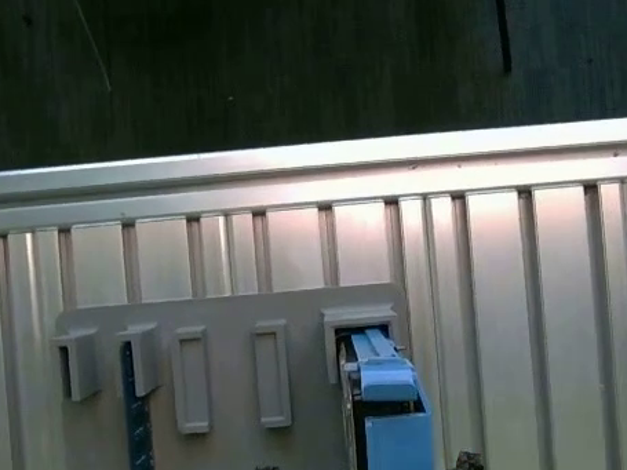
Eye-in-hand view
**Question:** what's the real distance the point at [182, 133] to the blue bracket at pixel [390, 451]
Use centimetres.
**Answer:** About 106.8 centimetres apart.

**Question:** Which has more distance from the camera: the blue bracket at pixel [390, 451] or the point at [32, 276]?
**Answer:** Farther: the point at [32, 276]

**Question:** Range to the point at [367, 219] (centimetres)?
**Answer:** I'd estimate 32.5 centimetres.

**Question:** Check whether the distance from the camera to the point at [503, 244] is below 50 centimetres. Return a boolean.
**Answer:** true

